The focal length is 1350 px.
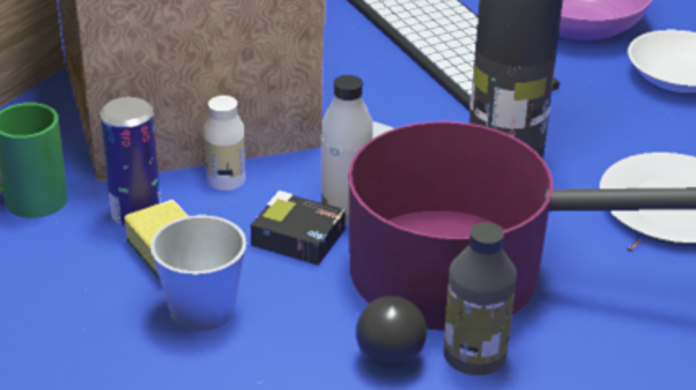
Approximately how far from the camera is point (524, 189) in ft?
4.559

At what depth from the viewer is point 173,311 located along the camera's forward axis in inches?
51.23

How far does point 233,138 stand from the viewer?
145.8 centimetres

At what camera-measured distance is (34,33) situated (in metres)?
1.626

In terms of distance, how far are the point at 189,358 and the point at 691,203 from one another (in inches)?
19.43

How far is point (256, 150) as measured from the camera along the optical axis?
1.540 m

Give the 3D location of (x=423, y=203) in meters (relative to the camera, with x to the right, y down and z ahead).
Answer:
(0.081, 0.010, 1.455)

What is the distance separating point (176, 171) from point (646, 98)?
0.587 metres

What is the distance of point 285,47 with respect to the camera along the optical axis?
1474 mm

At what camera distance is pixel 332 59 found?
1730 millimetres

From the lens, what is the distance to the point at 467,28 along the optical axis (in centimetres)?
177.1

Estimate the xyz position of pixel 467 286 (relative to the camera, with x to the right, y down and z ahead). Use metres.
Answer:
(0.107, 0.082, 1.204)

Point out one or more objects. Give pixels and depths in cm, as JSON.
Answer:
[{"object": "can", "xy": [130, 156], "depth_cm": 137.8}, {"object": "bottle", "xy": [517, 34], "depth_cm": 139.4}, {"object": "pot", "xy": [464, 194], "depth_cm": 144.5}]
